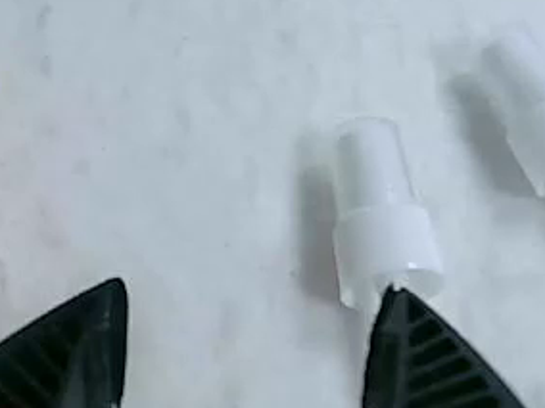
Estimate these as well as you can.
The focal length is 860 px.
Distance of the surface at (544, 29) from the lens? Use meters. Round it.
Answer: 0.25 m
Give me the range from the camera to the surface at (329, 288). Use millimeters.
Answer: 202 mm
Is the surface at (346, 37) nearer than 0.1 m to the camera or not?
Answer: no
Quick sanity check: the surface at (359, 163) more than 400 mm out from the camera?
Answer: no
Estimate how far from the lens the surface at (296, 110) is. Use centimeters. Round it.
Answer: 23 cm
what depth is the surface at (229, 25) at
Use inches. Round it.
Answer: 9 in
